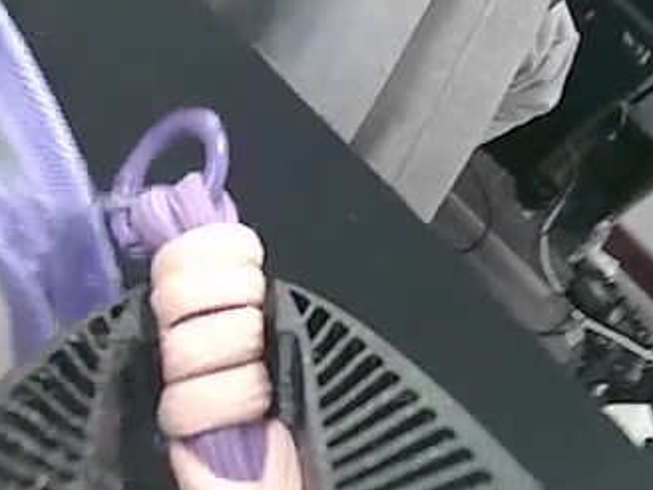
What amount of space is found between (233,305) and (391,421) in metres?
0.04

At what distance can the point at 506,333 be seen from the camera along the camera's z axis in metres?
0.49

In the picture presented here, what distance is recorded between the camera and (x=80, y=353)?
4.46 inches

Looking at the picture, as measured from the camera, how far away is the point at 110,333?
0.12 meters

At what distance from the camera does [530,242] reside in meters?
1.66

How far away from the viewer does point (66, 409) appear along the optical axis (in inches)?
4.05

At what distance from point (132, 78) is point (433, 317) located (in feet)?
0.64

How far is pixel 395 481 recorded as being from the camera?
0.307 ft

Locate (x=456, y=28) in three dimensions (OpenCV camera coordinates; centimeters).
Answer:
(10.1, -16.7, 69.4)

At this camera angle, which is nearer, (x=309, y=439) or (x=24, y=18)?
(x=309, y=439)

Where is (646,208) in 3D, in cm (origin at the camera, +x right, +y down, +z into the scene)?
(59.9, -7.2, 175.0)

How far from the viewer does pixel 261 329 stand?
0.13m

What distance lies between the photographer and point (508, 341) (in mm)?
491

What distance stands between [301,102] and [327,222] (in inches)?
3.03

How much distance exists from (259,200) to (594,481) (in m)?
0.22

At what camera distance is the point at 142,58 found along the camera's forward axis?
45.3 centimetres

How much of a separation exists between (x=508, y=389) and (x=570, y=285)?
121.0 centimetres

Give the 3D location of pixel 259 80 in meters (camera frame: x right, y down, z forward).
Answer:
(-0.036, -0.090, 0.490)

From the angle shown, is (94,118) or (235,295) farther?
(94,118)
